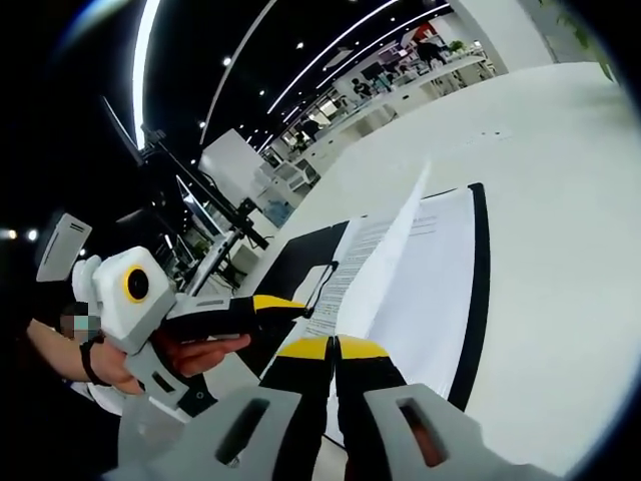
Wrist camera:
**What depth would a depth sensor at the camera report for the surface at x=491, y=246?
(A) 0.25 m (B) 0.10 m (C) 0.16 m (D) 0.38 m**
(C) 0.16 m

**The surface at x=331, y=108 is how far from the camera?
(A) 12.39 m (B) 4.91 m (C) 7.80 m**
(B) 4.91 m

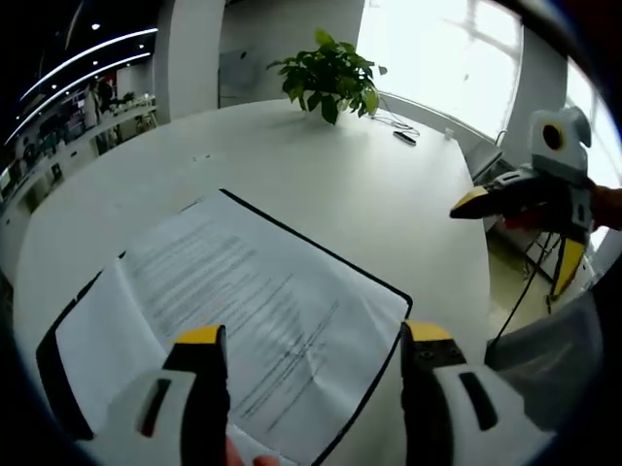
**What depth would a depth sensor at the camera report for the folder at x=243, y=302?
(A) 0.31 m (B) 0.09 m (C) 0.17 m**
(C) 0.17 m

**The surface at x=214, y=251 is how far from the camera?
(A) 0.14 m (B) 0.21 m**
(B) 0.21 m

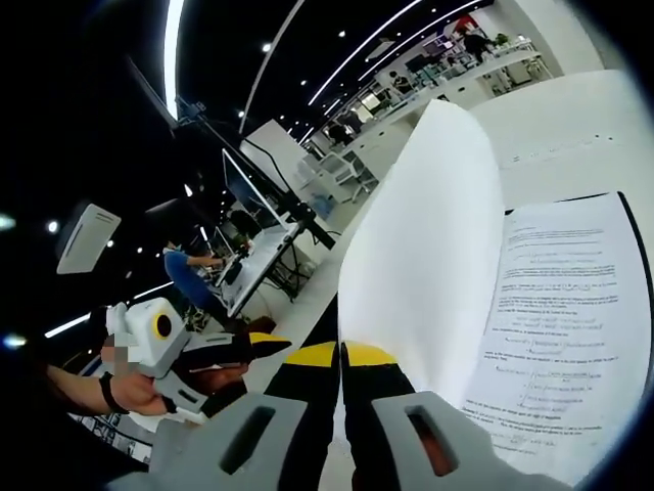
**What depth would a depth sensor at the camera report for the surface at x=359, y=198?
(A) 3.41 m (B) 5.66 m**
(A) 3.41 m

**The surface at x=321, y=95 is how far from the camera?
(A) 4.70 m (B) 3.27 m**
(A) 4.70 m

